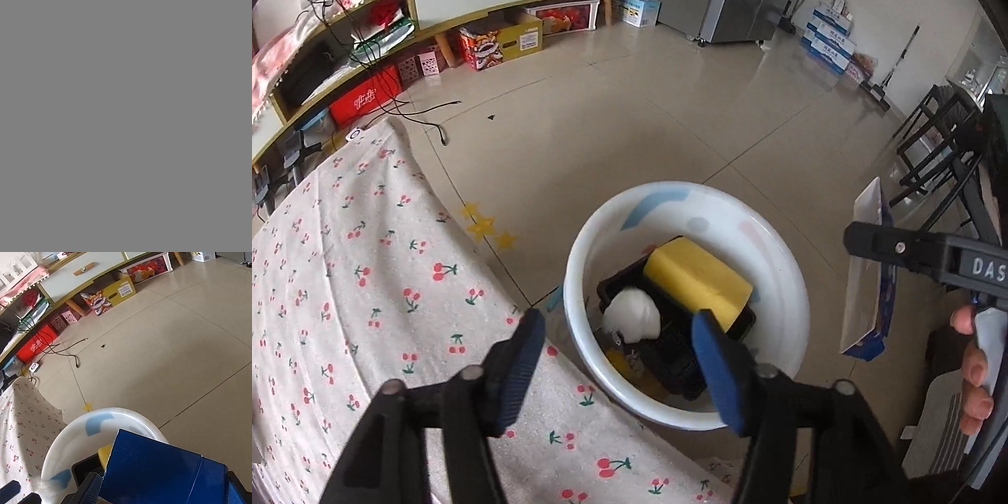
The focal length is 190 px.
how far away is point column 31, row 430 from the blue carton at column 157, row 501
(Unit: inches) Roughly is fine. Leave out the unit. 13
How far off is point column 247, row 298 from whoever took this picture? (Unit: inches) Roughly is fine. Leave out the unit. 29
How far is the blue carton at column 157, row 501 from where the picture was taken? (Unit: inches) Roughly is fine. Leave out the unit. 3
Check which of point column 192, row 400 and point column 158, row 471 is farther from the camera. point column 192, row 400
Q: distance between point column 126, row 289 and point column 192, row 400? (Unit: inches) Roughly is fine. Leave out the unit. 32
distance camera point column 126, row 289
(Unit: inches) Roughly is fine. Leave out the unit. 42
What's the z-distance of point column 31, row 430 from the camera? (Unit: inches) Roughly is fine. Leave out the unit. 14
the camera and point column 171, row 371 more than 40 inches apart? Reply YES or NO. NO
